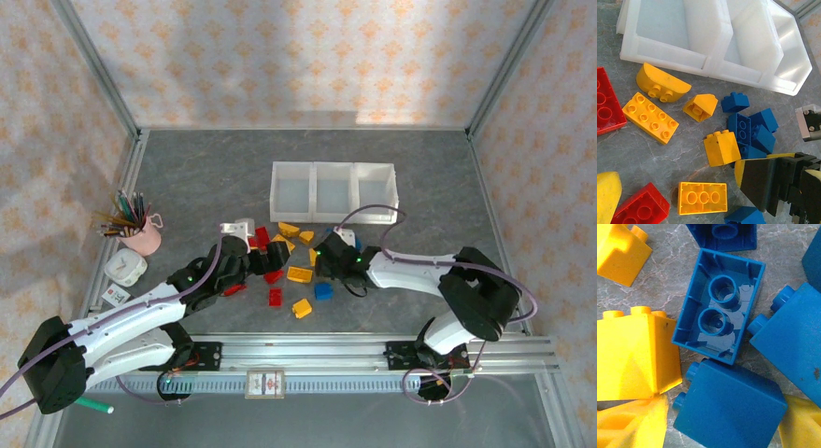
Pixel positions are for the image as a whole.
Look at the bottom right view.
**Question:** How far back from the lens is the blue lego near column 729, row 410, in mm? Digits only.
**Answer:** 73

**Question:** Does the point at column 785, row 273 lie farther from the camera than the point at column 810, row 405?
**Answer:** yes

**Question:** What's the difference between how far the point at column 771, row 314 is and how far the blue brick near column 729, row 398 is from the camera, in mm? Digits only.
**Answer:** 26

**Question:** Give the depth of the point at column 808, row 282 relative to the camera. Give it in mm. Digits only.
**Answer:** 92

